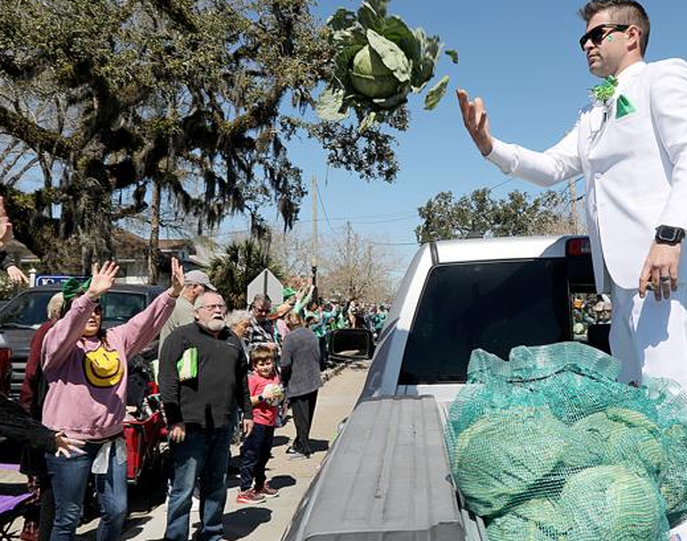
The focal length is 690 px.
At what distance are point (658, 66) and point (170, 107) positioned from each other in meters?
18.9

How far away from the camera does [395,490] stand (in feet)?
4.86

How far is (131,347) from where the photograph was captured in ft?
16.5

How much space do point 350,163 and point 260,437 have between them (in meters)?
7.67

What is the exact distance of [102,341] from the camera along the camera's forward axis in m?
4.76

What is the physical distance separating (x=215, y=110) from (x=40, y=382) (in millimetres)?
14766

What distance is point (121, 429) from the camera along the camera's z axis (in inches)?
187

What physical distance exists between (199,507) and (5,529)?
176cm

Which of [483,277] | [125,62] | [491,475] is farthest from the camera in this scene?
[125,62]

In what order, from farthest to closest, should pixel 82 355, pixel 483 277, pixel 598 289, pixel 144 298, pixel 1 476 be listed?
pixel 144 298
pixel 1 476
pixel 82 355
pixel 483 277
pixel 598 289

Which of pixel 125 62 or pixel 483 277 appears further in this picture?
pixel 125 62

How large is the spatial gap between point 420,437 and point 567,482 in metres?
0.56

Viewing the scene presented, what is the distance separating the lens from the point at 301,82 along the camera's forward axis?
51.2 ft

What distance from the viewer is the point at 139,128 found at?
2035 centimetres

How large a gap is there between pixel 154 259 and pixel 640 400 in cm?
2377

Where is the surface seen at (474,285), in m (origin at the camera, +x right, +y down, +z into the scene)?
(0.60, 0.07, 3.14)

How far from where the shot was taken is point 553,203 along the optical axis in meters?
36.1

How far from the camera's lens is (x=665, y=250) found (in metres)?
2.10

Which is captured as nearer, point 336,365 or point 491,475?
point 491,475

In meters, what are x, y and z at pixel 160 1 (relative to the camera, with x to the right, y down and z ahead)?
(-4.59, -6.75, 17.63)

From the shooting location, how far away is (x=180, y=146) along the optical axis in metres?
19.9

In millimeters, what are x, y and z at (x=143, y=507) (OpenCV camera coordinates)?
(-2018, 2393, 6940)

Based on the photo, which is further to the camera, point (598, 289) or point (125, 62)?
point (125, 62)
